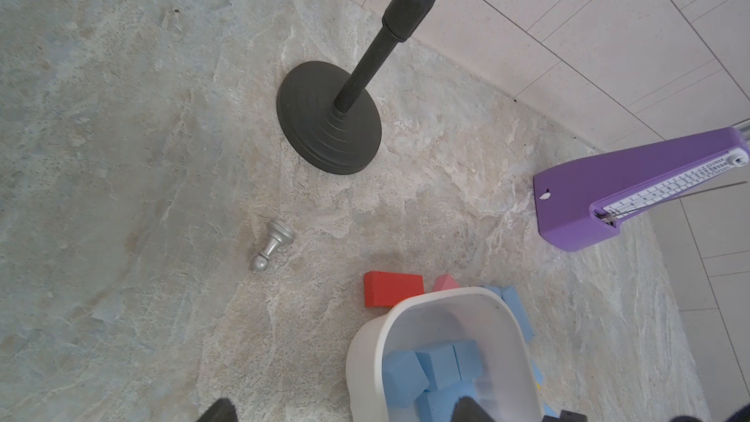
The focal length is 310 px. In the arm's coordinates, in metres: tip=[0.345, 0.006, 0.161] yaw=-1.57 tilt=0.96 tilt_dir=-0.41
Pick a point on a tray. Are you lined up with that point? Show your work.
Tray: pixel (367, 374)
Going straight down, the gripper lands at: (242, 385)
Offset right in the picture ≈ 0.069 m
Offset up in the picture ≈ 0.006 m
Picture right, in the arm's axes = (cos(yaw), sin(yaw)) = (cos(-1.57), sin(-1.57)) = (0.001, -1.000)
Picture up, in the arm's axes = (-sin(yaw), cos(yaw)) = (1.000, 0.001)
Move = offset right * picture right + offset up * picture up = 0.069 * (0.001, -1.000) + 0.006 * (1.000, 0.001) = (0.006, -0.069) m
Goal = tip + move = (0.345, 0.006) + (0.006, -0.069) = (0.351, -0.063) m
Length of the move = sqrt(0.006^2 + (-0.069)^2) = 0.069 m
Lined up (within 0.02 m)? 0.069 >= 0.02, so no
